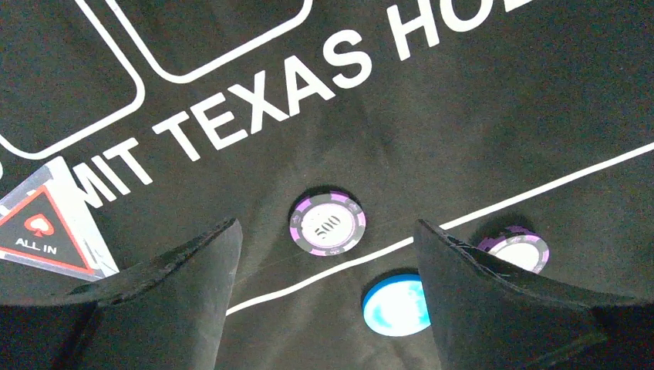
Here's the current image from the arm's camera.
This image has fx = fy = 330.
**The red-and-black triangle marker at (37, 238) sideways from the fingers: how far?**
139mm to the left

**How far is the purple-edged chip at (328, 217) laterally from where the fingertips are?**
2mm to the right

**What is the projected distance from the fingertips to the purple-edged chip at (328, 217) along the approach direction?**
14mm

